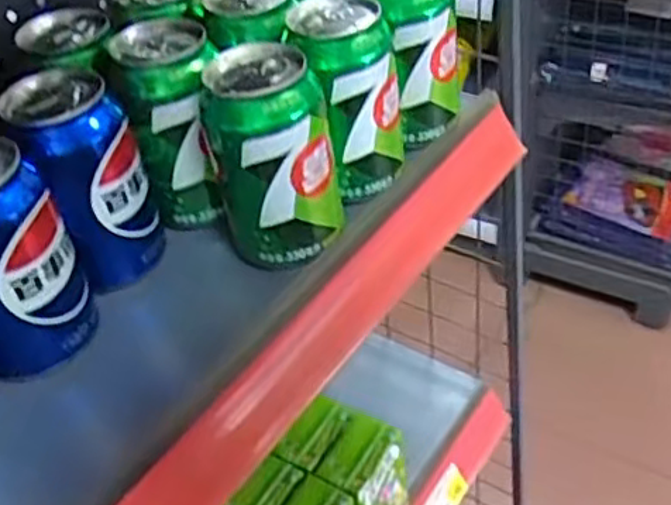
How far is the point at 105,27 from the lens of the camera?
0.477 metres

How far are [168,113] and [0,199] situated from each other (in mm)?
105

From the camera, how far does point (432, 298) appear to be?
0.799m

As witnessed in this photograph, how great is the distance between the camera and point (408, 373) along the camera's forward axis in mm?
831

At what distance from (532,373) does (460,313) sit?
3.832 feet

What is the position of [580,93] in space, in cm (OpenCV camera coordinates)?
(46.9, -30.4, 153.9)

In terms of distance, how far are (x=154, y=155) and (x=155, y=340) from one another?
11.7 cm

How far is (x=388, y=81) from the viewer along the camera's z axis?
0.455m

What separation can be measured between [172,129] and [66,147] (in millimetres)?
62

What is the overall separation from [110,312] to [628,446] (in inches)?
63.59

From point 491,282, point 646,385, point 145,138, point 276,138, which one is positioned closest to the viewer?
point 276,138

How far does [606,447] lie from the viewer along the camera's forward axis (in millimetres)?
1829

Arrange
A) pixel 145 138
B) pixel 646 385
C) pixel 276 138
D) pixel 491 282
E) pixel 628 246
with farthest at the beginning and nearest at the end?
pixel 646 385
pixel 628 246
pixel 491 282
pixel 145 138
pixel 276 138

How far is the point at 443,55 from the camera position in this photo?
494 mm

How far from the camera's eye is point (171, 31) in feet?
1.499

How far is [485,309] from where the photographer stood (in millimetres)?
755

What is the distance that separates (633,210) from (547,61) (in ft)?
1.473

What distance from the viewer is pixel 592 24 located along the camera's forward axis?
60.86 inches

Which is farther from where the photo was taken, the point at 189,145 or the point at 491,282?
the point at 491,282

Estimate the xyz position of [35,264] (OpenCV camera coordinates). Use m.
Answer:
(-0.140, 0.005, 0.389)

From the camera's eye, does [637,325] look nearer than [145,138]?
No

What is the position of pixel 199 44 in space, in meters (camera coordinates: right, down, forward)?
(-0.076, -0.117, 0.456)
